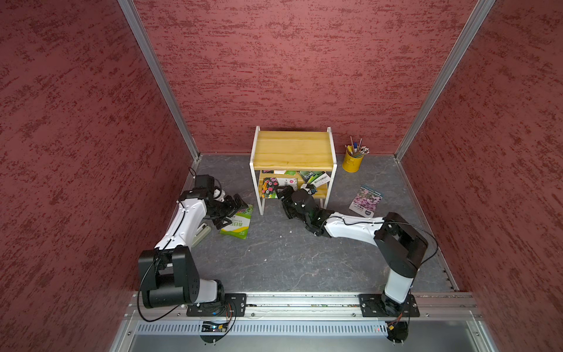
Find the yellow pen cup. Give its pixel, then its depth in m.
(352, 161), 1.088 m
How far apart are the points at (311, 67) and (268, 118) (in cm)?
32.6
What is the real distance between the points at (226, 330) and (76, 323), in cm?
40.5
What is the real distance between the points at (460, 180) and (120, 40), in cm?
132.7
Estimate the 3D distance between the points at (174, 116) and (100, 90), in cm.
40.7
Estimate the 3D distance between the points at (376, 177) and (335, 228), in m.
0.634
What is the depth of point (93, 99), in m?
0.609
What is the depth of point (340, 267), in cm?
84.7
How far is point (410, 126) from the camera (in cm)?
111.0
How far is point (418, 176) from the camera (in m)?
1.103
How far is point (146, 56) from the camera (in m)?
0.826
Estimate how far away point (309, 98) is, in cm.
99.1
